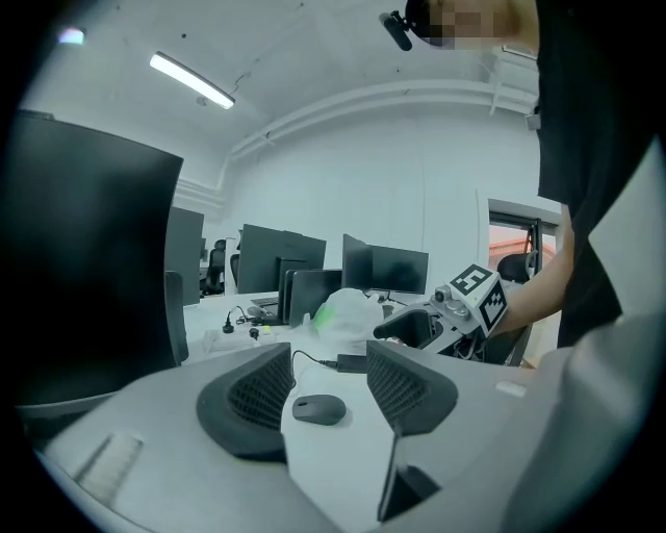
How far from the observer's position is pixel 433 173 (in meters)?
1.248

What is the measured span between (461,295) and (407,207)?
1.443 meters

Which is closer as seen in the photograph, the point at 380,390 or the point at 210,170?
the point at 380,390

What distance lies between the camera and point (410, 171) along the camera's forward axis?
1349mm

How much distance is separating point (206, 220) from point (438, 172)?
12.524 ft

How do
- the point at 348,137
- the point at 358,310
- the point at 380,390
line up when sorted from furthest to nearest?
1. the point at 348,137
2. the point at 358,310
3. the point at 380,390

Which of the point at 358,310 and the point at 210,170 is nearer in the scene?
the point at 358,310

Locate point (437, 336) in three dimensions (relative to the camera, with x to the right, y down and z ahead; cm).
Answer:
(13.8, 9.3, 17.3)

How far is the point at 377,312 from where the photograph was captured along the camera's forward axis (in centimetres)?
53.6

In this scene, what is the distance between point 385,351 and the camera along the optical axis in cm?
9.3

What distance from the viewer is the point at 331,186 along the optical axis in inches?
69.21

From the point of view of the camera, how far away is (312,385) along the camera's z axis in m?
0.338

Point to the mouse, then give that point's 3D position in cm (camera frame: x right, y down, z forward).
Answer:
(318, 410), at (-2.8, 29.3, 25.0)

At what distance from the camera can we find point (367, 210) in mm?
1552

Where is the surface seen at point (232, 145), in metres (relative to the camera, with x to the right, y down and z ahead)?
(-1.924, -2.331, 2.265)

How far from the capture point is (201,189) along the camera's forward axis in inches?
84.10

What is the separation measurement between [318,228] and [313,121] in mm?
1541

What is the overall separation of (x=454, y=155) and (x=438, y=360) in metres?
1.961
